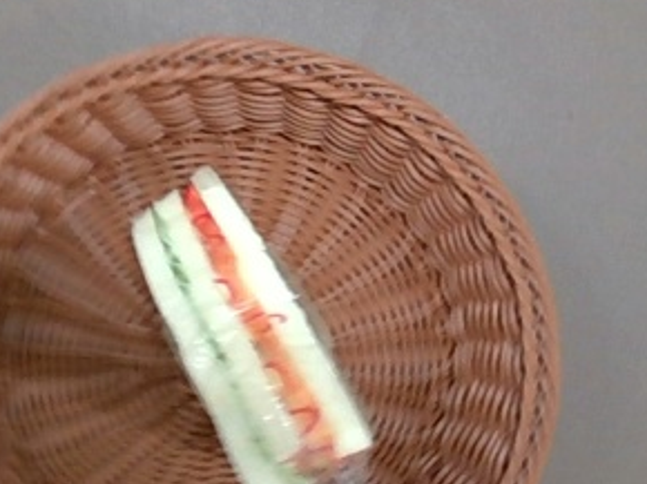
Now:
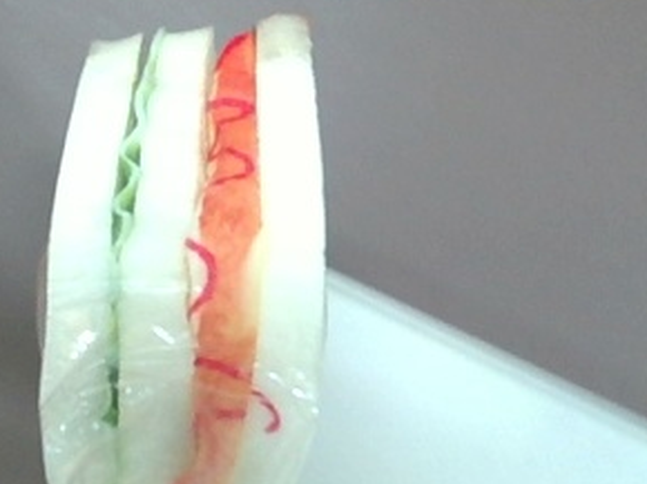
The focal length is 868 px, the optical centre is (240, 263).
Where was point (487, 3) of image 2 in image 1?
out of view
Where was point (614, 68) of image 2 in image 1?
out of view
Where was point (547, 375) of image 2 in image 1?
out of view
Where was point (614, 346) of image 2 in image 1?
out of view
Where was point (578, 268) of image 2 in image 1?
out of view
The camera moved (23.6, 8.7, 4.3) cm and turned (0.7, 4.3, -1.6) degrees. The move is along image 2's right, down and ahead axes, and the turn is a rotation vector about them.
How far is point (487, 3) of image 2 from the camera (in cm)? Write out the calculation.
In image 1: out of view, so can't triangulate
Depth by eye ≈ 41.2 cm
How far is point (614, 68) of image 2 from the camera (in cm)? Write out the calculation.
In image 1: out of view, so can't triangulate
Depth by eye ≈ 42.1 cm
